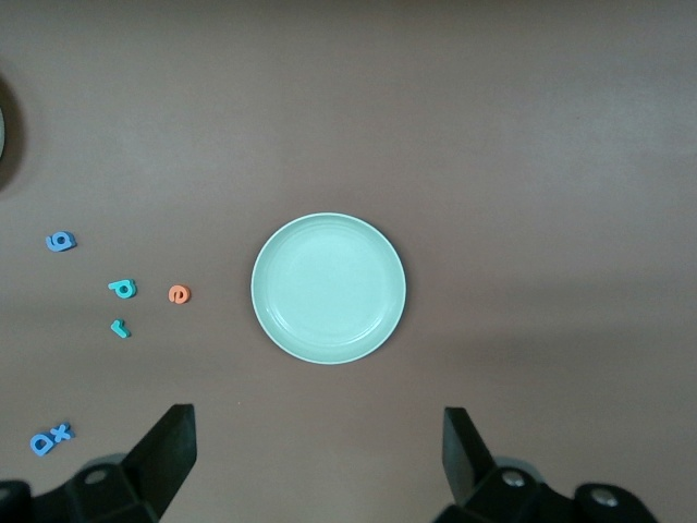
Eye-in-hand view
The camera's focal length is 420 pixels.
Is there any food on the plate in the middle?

No, the plate in the middle is empty.

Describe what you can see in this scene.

A round, pale mint plate sits on a plain brownish-grey surface, with several small letter-shaped pieces in blue, teal and orange scattered to its left. Part of another pale, rounded object shows at the left edge. Two dark gripper fingers reach in from the bottom.

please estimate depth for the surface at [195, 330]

582 millimeters

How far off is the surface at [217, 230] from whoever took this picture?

561 millimeters

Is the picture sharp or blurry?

The picture is mostly sharp, with the objects on the surface easy to make out.

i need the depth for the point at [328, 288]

562 millimeters

